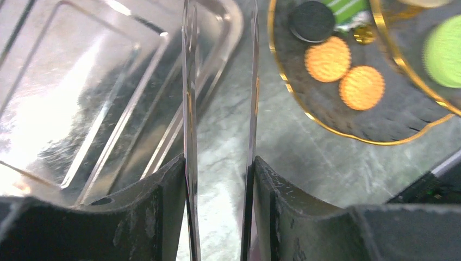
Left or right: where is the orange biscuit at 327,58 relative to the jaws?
Right.

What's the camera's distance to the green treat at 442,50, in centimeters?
14.7 cm.

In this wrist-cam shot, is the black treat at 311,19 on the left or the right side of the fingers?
Right.

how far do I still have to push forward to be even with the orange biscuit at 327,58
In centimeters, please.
13.8 cm.

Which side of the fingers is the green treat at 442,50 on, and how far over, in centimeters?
Right 14.0 cm.

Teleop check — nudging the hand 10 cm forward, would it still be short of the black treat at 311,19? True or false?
True.

